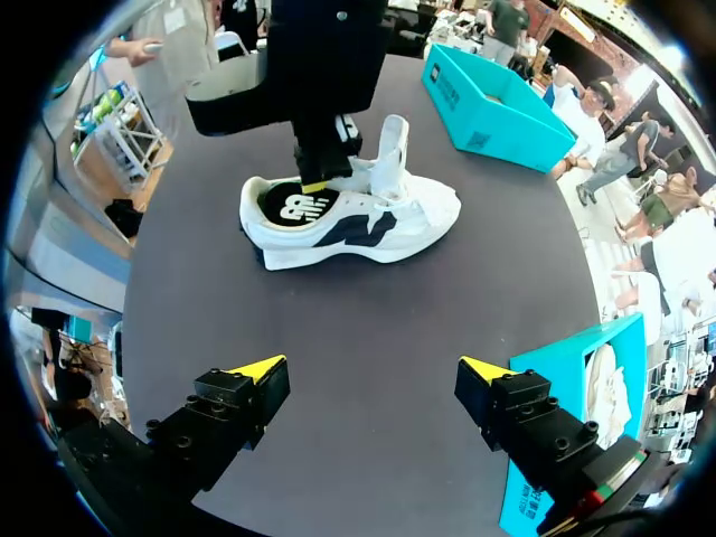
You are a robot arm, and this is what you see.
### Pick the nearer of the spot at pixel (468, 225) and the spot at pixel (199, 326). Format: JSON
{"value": "spot at pixel (199, 326)"}

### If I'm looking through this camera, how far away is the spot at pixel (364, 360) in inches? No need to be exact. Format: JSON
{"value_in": 11}

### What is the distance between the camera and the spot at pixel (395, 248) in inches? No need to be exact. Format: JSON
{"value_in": 12}

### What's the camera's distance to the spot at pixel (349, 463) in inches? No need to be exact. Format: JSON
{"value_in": 9}

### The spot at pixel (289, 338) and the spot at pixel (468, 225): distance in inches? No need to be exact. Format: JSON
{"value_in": 13}

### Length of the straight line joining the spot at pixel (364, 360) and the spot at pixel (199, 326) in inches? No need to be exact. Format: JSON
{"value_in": 9}

